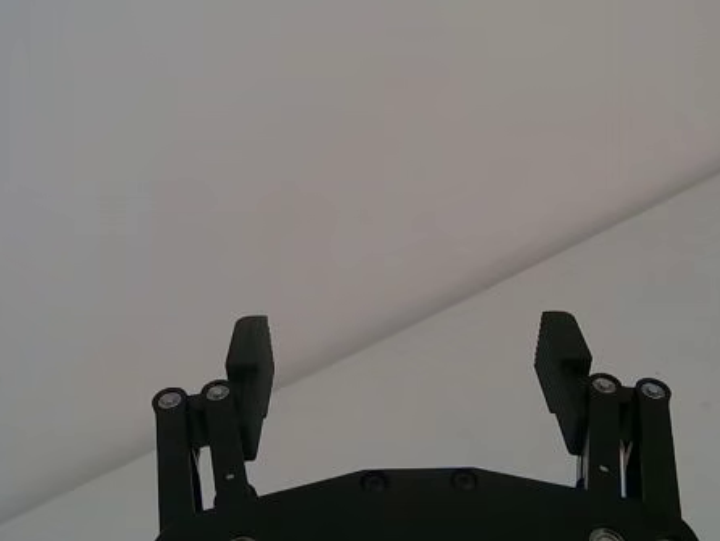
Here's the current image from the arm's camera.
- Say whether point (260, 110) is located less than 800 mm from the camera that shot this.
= yes
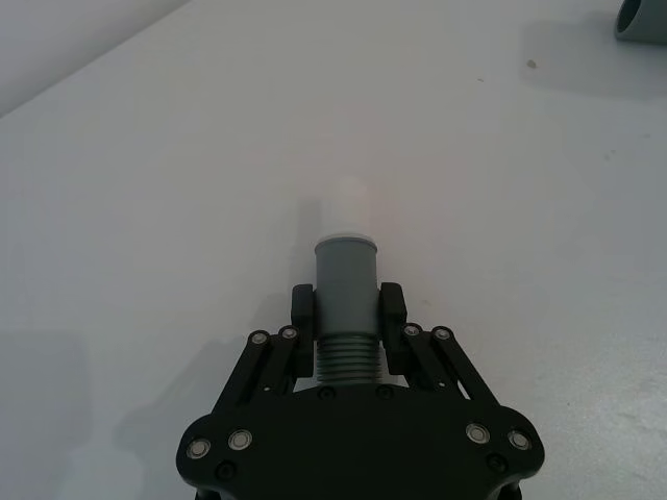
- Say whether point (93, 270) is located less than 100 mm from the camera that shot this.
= no
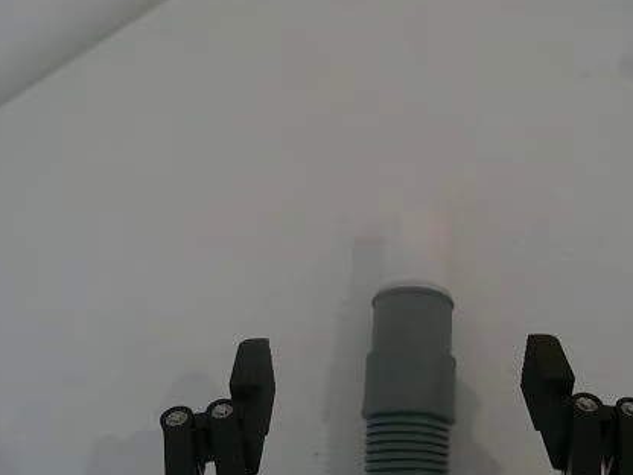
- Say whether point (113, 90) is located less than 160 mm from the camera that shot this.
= no
